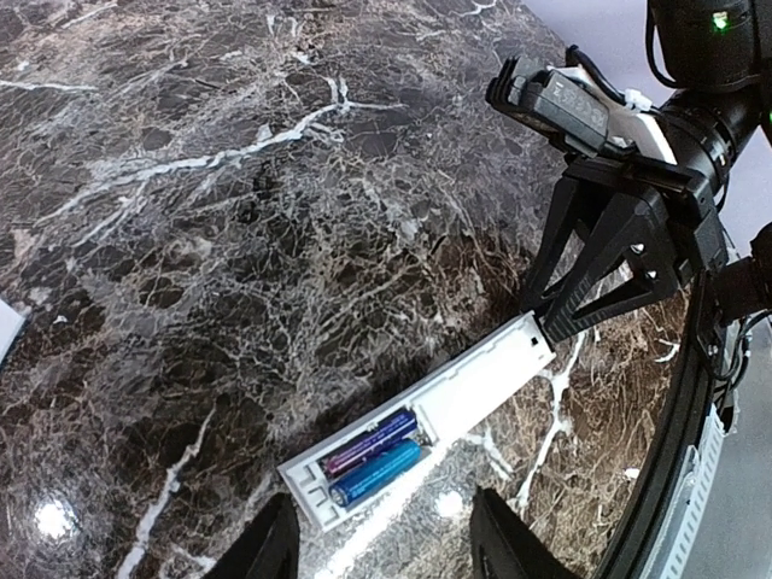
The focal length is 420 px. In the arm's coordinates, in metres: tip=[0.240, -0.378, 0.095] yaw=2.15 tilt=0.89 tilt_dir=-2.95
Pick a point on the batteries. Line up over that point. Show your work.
Batteries: pixel (374, 456)
Spot straight below the gripper: (319, 490)
Gap right in the image ≈ 0.020 m
Gap up in the image ≈ 0.013 m
Image right, in the arm's axes = (cos(yaw), sin(yaw)) = (cos(2.15), sin(2.15)) = (-0.547, 0.837)
Image up, in the arm's axes = (-sin(yaw), cos(yaw)) = (-0.837, -0.547)
Move = gap right × image right + gap up × image up = 0.020 × (-0.547, 0.837) + 0.013 × (-0.837, -0.547) = (-0.022, 0.010) m
New position = tip + move = (0.240, -0.378) + (-0.022, 0.010) = (0.218, -0.368) m
Distance to move = √((-0.022)² + 0.010²) = 0.024 m
Lined up already (within 0.02 m)? 0.024 ≥ 0.02, so no
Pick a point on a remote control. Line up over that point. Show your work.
Remote control: pixel (483, 380)
Spot straight below the gripper: (319, 490)
Gap right in the image ≈ 0.075 m
Gap up in the image ≈ 0.045 m
Image right, in the arm's axes = (cos(yaw), sin(yaw)) = (cos(2.15), sin(2.15)) = (-0.547, 0.837)
Image up, in the arm's axes = (-sin(yaw), cos(yaw)) = (-0.837, -0.547)
Move = gap right × image right + gap up × image up = 0.075 × (-0.547, 0.837) + 0.045 × (-0.837, -0.547) = (-0.079, 0.038) m
New position = tip + move = (0.240, -0.378) + (-0.079, 0.038) = (0.161, -0.340) m
Distance to move = √((-0.079)² + 0.038²) = 0.088 m
Lined up already (within 0.02 m)? 0.088 ≥ 0.02, so no
